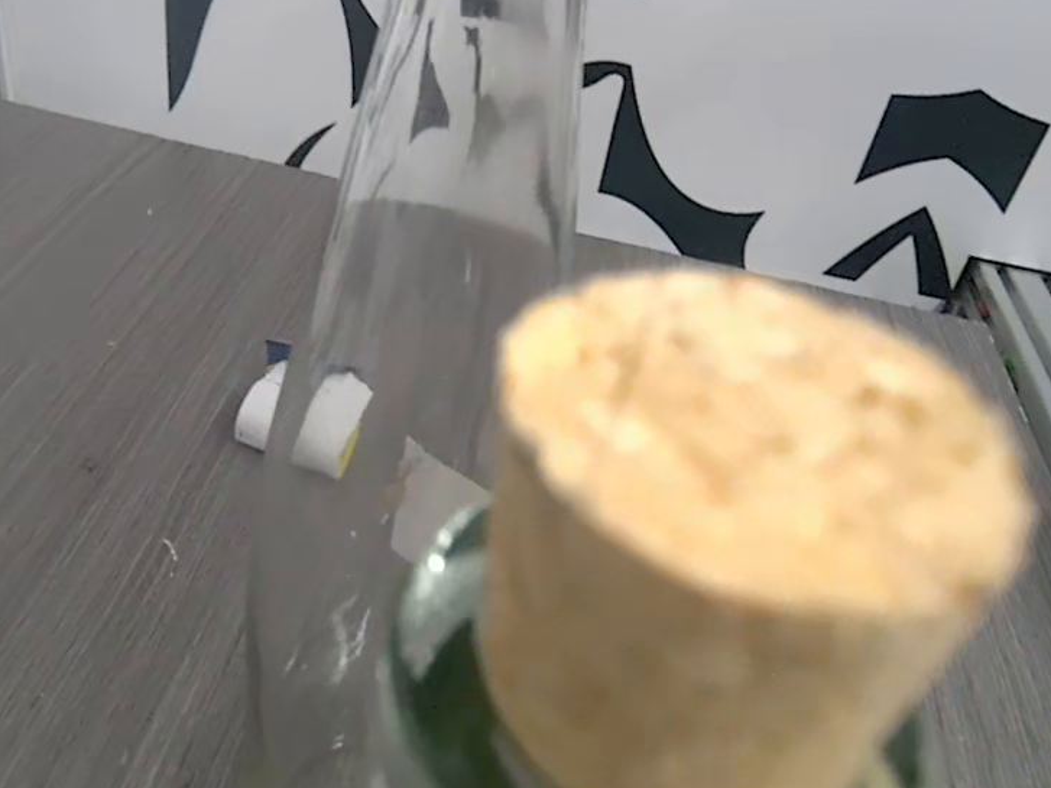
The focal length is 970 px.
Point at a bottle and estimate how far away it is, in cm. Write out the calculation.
Pixel: (458, 188)
Edge pixels: (339, 197), (570, 243)
Size in the image = sqrt((570 - 339)^2 + (243 - 197)^2) = 236 px
Real size: about 4.3 cm
Distance = focal length * real size / size in the image = 970 * 4.3 / 236 = 17.7 cm
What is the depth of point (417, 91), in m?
0.160
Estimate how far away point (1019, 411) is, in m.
0.546
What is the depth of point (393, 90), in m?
0.164
